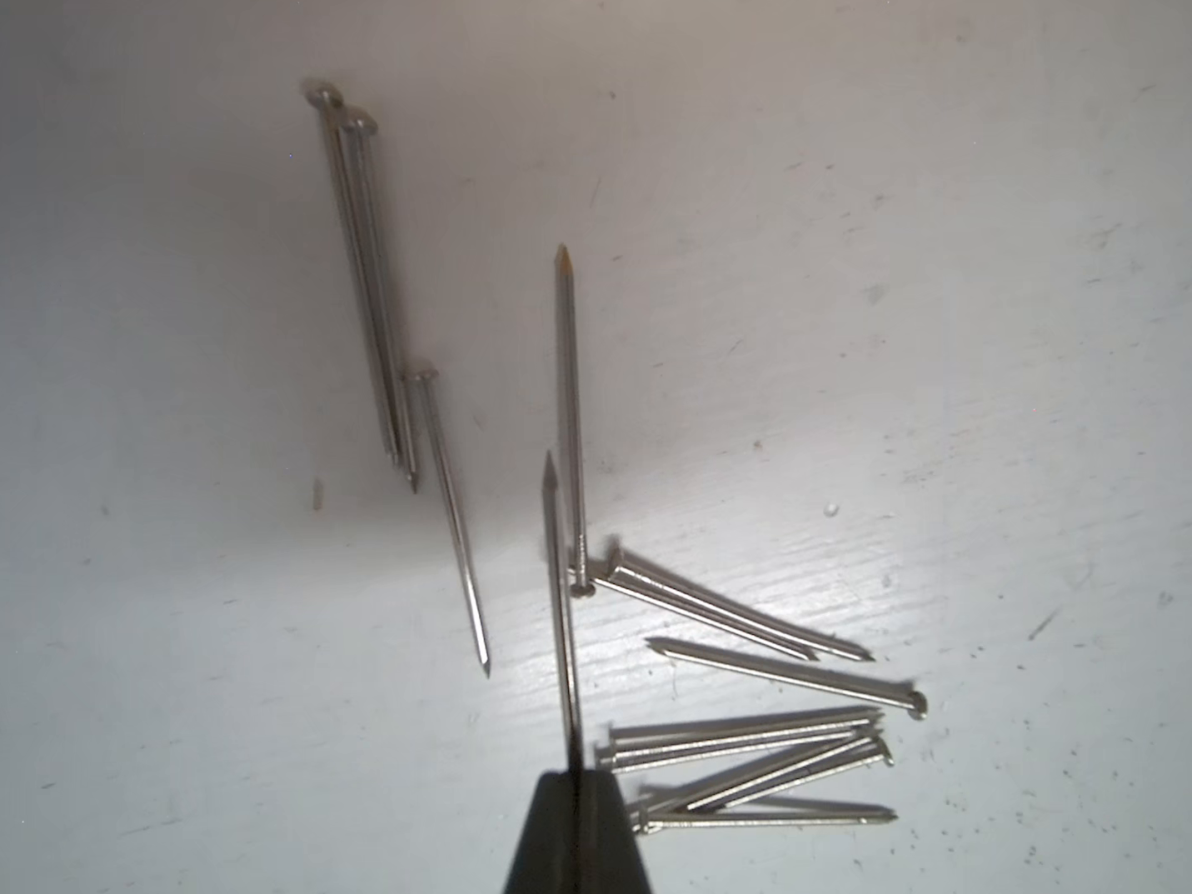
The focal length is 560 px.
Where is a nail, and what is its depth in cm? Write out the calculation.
Pixel: (899, 694)
Endpoints: (655, 637), (927, 704)
Apparent span = sqrt((927 - 655)**2 + (704 - 637)**2) = 280 px
Real span ~ 7.4 cm
Depth = focal length * real span / apparent span = 560 * 7.4 / 280 = 14.8 cm
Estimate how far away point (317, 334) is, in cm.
12.7
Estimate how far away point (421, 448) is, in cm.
13.3
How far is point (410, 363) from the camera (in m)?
0.129
